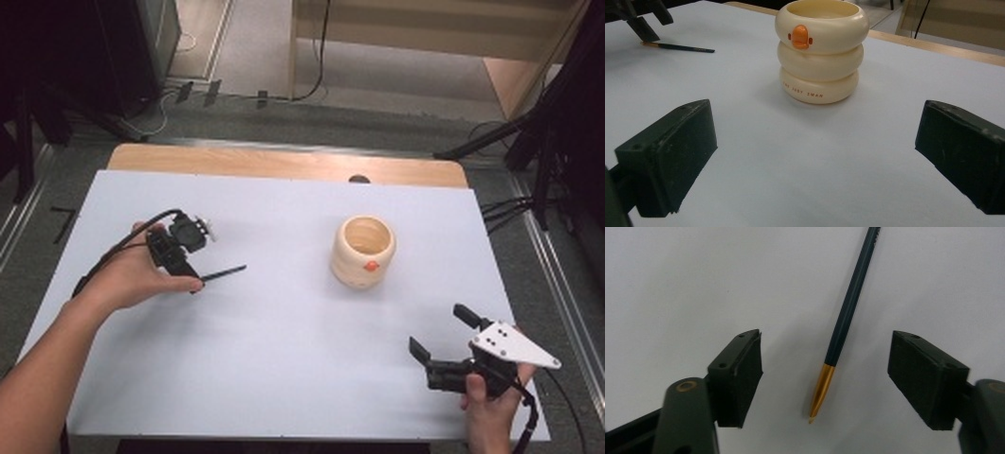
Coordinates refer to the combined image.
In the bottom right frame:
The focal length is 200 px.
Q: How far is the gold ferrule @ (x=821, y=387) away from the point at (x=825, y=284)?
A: About 6.5 cm apart.
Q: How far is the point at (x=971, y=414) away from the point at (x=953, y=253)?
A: About 9.7 cm apart.
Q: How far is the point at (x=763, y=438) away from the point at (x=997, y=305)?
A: About 16.9 cm apart.
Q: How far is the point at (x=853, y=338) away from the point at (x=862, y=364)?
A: About 1.8 cm apart.
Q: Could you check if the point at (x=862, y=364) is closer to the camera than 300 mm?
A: yes
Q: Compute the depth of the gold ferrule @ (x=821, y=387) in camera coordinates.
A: Depth: 13.0 cm.
